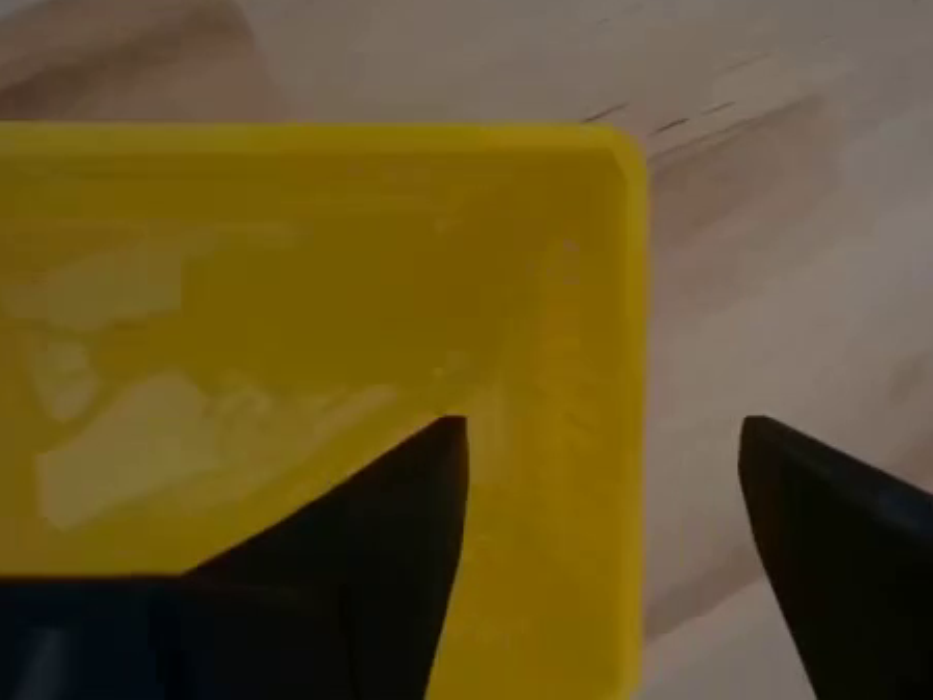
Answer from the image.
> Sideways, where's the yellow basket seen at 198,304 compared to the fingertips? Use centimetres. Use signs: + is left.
9.6
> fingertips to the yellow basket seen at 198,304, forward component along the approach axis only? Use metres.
0.059
